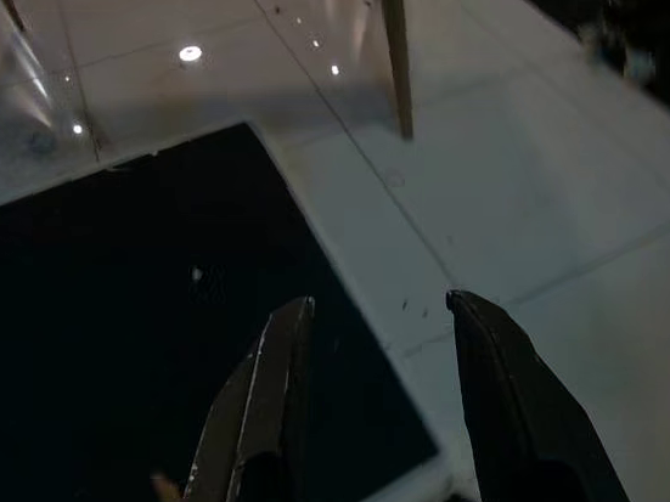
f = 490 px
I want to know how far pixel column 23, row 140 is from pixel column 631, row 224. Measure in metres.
1.342 metres
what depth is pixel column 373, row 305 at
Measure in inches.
35.4 inches
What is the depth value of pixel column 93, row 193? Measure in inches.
40.6 inches
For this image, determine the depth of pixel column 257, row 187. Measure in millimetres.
1037 millimetres
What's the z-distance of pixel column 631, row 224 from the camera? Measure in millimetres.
989 millimetres
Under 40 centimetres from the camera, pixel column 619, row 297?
Nope
